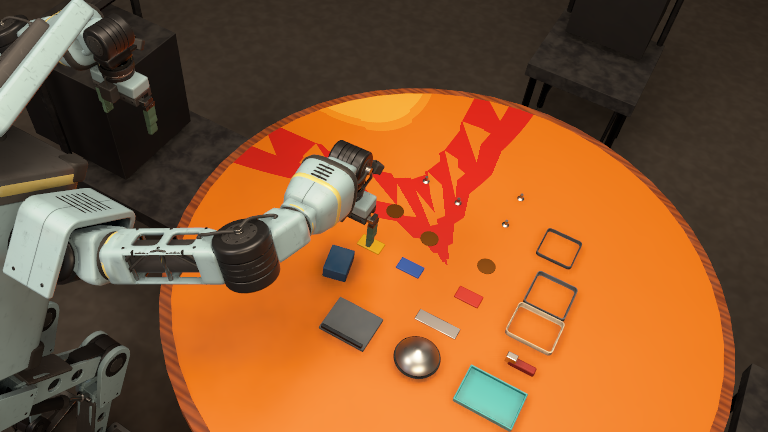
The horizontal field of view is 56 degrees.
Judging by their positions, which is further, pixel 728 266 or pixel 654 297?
pixel 728 266

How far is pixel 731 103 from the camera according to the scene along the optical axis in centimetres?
326.4

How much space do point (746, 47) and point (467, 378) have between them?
285.1 cm

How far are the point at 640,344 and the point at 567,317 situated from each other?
16.6 cm

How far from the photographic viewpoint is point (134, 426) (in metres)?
2.114

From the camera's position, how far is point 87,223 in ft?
3.933

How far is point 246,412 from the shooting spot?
1.416 m

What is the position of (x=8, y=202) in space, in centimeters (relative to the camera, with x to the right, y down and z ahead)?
(-62.3, -2.2, 119.6)

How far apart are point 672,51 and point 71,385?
9.906 ft

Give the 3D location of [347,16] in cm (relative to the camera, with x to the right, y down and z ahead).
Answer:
(-17.4, -95.1, 343.4)

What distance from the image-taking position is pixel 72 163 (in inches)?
51.35

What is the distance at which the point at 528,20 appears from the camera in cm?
353.4

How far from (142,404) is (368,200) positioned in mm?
1157

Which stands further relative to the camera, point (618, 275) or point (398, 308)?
point (618, 275)

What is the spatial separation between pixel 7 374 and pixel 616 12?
7.082ft

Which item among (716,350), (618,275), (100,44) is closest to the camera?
(100,44)

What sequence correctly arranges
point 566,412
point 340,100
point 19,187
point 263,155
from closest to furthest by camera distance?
point 19,187
point 566,412
point 263,155
point 340,100

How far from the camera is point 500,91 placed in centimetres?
318.5

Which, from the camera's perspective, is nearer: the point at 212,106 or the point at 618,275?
the point at 618,275

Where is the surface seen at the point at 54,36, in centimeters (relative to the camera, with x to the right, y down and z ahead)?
(-52.2, -28.4, 114.2)

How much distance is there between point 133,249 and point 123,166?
0.905 metres

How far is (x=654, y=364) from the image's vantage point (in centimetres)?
155.9

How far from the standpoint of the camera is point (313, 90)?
308.8cm
